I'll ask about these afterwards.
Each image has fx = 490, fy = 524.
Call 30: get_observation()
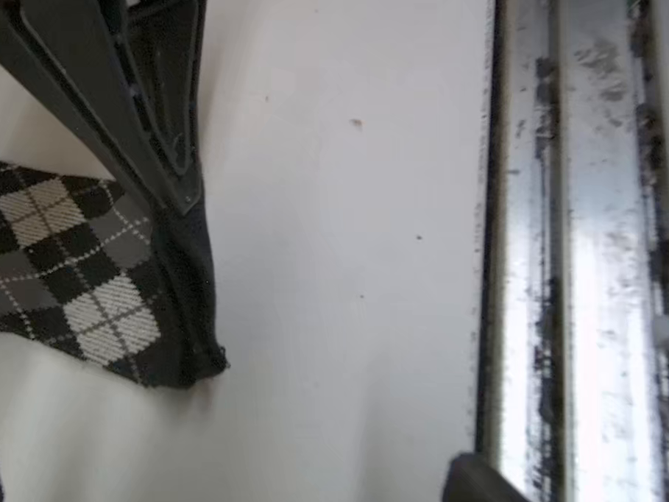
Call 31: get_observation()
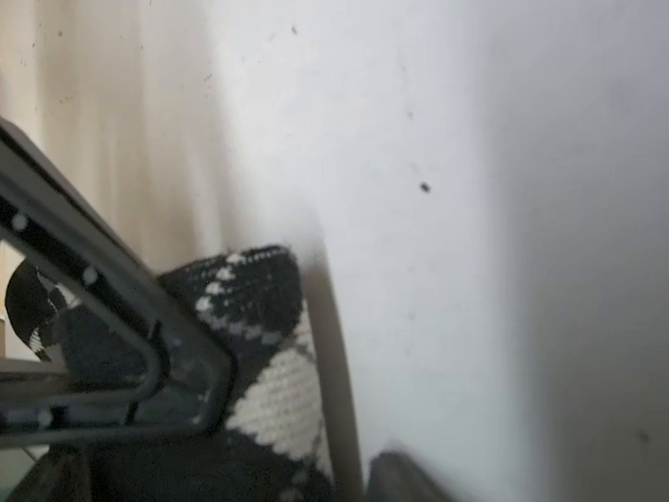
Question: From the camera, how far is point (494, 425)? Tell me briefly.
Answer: It's 90 millimetres away.

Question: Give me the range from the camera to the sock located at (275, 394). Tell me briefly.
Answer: 93 millimetres, roughly.

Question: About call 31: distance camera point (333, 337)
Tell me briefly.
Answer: It's roughly 115 millimetres from the lens.

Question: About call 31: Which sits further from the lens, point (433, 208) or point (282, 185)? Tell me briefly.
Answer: That would be point (282, 185).

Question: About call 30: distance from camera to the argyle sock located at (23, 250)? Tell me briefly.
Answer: Its depth is about 206 millimetres.

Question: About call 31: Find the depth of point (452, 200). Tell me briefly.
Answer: Estimated at 91 millimetres.

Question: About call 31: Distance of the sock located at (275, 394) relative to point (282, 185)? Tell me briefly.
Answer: Roughly 50 millimetres.

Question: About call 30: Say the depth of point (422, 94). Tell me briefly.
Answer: Roughly 213 millimetres from the viewpoint.

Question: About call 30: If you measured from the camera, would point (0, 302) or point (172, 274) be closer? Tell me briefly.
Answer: It's point (172, 274).

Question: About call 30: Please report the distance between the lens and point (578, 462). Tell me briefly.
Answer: 163 millimetres, roughly.

